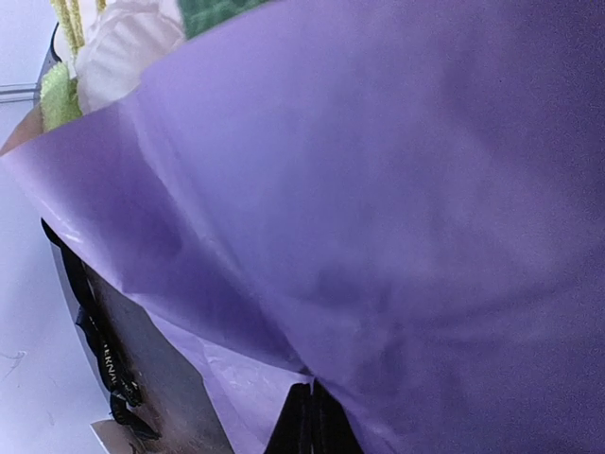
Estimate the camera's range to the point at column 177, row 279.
11.7 cm

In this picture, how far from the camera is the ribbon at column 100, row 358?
29.9 cm

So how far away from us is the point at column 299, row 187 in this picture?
9.8 cm

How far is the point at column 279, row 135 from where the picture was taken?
9.7 cm

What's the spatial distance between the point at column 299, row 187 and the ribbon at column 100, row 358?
35.5 cm

